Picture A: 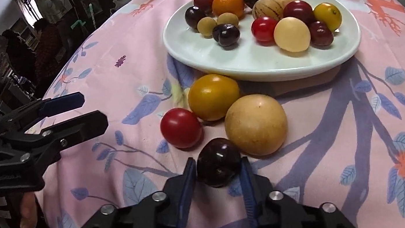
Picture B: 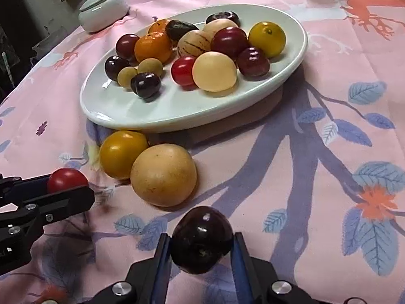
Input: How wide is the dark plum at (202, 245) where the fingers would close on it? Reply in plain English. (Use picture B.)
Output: Side to side, the width of the dark plum at (202, 245) is about 0.032 m.
